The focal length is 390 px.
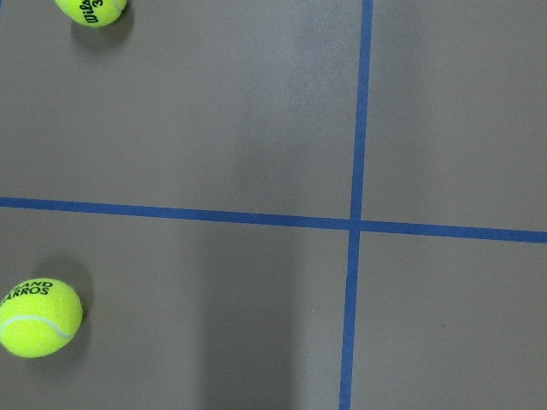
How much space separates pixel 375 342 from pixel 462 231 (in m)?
0.127

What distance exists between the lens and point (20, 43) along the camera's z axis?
1.392 ft

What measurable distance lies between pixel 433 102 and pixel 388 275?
168mm

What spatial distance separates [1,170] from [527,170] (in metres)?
0.519

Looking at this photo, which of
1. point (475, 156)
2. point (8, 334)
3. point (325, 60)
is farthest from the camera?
point (325, 60)

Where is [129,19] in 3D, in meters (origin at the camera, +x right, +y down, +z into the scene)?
(-0.151, -0.194, 0.413)

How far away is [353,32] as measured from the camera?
1.265 ft

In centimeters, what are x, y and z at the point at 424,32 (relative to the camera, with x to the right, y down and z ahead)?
(14.5, -16.5, 37.8)

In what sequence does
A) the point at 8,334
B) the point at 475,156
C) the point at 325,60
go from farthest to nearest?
the point at 325,60, the point at 475,156, the point at 8,334

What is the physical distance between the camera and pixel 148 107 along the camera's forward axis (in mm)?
401

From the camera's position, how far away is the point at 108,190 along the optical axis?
0.397 m

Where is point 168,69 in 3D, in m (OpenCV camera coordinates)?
(-0.107, -0.137, 0.403)

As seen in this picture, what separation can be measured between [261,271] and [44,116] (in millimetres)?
280

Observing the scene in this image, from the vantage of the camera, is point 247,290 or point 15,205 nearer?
point 247,290

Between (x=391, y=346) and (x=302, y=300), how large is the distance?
0.291 feet

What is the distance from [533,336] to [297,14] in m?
0.369

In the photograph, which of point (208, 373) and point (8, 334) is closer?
point (8, 334)

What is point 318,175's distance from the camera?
0.376 m

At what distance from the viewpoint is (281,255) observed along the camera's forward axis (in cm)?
37.3

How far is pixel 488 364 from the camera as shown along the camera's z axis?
344mm

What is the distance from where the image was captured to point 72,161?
15.93 inches

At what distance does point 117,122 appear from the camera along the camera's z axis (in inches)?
15.87
